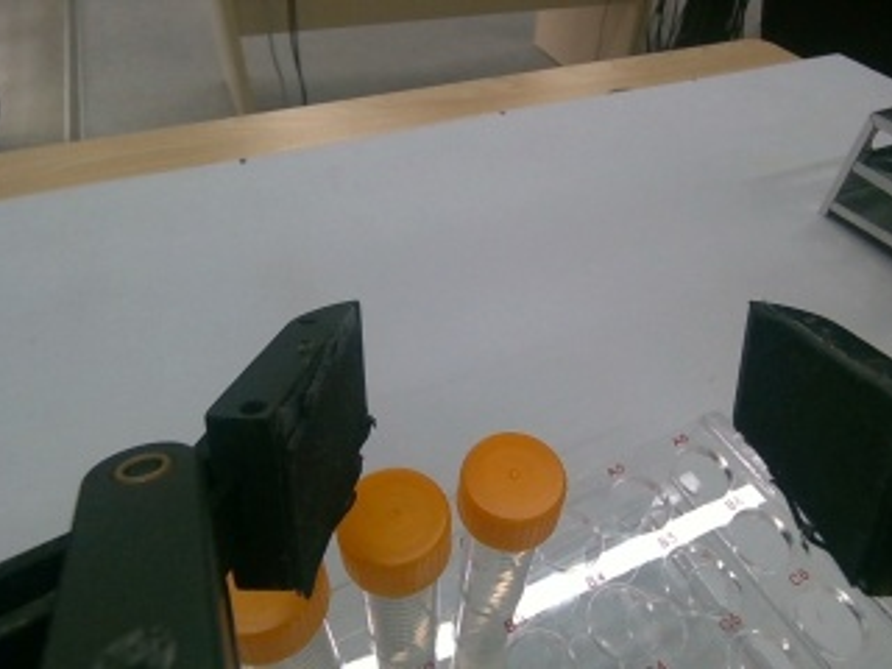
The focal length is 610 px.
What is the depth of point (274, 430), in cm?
6.7
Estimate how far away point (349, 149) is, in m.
0.427
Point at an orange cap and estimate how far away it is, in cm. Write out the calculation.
Pixel: (514, 483)
Endpoints: (511, 433), (511, 550)
Apparent size = 550 - 433 = 117 px
Physical size ≈ 2.2 cm
Depth = focal length × physical size / apparent size = 610 × 2.2 / 117 = 11.5 cm
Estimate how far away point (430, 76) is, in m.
2.038
